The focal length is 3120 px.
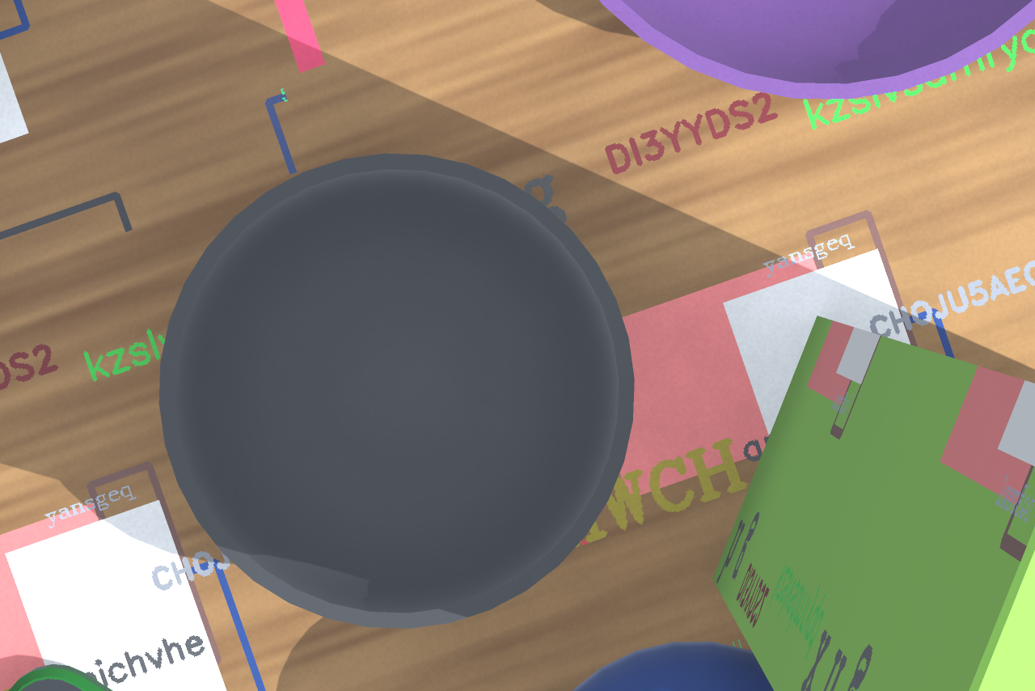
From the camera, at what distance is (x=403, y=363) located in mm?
623

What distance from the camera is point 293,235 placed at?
61.1 centimetres

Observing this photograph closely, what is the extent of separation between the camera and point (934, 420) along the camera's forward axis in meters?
0.427

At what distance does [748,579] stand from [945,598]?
7.92 inches

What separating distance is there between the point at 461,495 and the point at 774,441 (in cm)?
6.3

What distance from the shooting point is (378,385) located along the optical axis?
623 millimetres

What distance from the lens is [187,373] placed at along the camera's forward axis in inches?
23.74

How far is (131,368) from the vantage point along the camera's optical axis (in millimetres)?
627

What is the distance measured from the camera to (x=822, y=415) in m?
0.553

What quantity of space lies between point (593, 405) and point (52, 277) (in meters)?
0.112

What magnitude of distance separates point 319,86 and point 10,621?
0.408ft

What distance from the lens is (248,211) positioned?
0.595 metres

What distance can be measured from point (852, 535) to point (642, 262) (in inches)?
6.83

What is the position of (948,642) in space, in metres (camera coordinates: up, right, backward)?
(-0.034, 0.049, -0.355)

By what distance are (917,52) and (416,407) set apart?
121 millimetres

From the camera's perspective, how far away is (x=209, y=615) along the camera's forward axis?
0.629 meters

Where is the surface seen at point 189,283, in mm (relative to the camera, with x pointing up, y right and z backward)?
(12, -63, -595)

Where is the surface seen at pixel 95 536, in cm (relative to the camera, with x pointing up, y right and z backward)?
(-3.8, -8.5, -62.8)

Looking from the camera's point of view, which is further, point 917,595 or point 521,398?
point 521,398

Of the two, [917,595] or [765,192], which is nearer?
[917,595]
